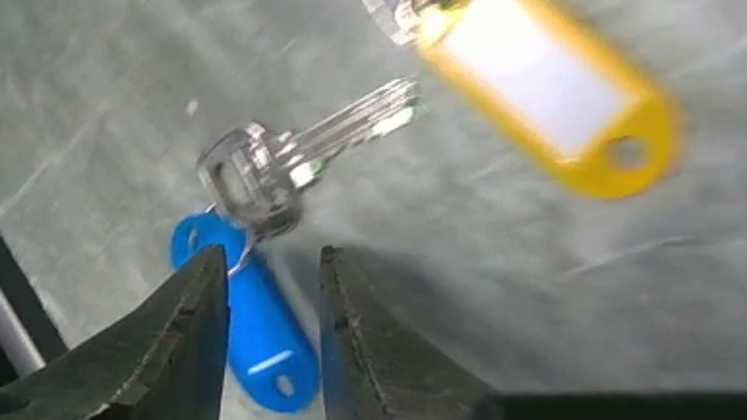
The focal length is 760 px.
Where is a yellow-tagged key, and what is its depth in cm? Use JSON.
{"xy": [511, 49], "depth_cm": 12.7}
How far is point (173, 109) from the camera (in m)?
0.172
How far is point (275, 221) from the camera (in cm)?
16.1
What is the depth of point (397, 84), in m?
0.142
